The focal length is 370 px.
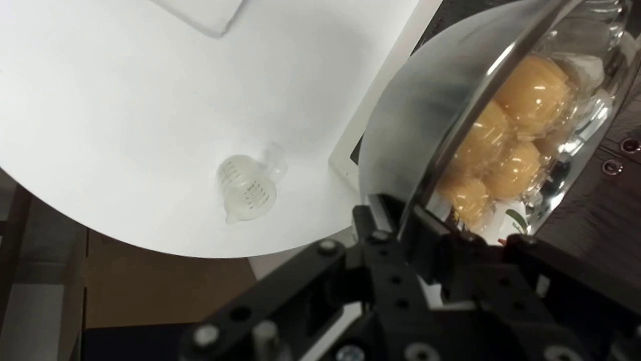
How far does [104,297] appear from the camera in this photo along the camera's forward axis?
105.3 cm

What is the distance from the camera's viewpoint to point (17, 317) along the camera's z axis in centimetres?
134.9

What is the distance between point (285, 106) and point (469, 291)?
54.3cm

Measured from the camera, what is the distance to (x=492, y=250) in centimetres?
12.0

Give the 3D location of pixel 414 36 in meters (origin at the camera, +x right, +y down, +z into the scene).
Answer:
(0.153, -0.238, 0.602)

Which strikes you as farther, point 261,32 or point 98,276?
point 98,276

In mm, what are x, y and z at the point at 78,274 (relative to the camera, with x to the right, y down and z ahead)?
(-763, 291, 1156)

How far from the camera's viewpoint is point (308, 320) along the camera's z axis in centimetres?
11.4

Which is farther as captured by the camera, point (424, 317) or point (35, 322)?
point (35, 322)

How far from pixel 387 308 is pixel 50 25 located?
499 mm

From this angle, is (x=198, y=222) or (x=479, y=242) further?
(x=198, y=222)

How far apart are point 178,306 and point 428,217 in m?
1.169

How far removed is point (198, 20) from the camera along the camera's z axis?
0.473 m

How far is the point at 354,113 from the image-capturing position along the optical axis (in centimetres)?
67.9

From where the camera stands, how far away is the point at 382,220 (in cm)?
14.4

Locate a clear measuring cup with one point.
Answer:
(245, 187)

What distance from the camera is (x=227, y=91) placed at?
549 millimetres
